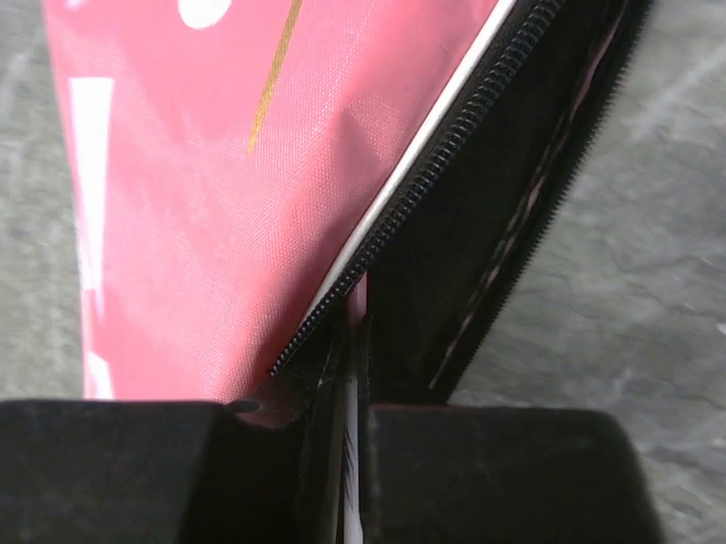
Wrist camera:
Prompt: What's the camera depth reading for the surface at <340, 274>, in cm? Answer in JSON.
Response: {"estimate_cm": 11.4}

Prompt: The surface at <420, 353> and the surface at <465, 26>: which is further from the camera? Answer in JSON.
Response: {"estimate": "surface at <420, 353>"}

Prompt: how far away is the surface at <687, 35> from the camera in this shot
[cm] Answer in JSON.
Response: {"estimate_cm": 11.6}

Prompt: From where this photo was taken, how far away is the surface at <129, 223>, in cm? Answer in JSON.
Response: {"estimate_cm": 16.2}

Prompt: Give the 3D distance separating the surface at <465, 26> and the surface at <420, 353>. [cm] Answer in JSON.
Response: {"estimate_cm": 10.7}

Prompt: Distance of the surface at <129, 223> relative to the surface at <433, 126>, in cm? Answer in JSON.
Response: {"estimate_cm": 11.7}

